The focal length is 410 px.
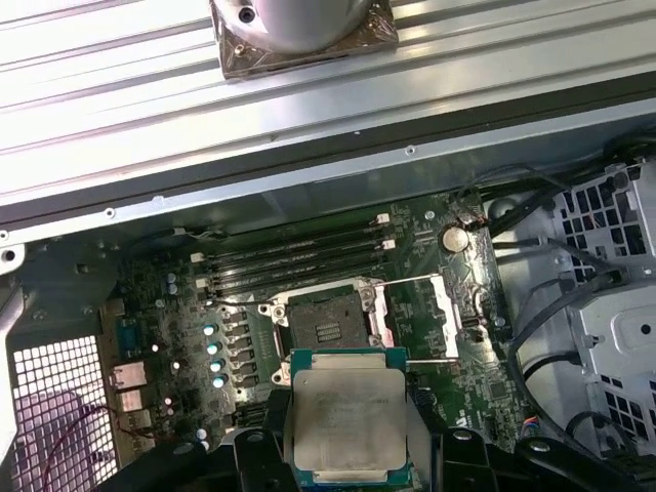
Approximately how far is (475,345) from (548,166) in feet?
0.504

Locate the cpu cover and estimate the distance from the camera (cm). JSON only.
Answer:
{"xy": [420, 316], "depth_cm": 32.2}

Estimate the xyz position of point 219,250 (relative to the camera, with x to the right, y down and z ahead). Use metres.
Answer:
(-0.085, 0.000, 0.327)

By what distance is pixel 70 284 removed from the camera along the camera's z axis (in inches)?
9.26

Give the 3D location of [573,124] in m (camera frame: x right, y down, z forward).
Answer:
(0.111, -0.056, 0.180)

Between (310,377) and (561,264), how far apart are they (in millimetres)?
269

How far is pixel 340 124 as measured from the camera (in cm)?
35.7

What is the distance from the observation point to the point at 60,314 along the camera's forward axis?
9.36 inches

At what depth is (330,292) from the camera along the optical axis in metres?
0.323

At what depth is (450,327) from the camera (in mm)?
321

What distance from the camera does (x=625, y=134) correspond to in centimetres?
26.2

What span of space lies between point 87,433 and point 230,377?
0.331 ft

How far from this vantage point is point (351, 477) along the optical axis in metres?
0.156

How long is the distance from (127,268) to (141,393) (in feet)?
0.328

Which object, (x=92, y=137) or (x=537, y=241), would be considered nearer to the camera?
(x=537, y=241)

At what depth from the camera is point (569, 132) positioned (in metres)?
0.186

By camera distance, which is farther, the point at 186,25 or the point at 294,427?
the point at 186,25
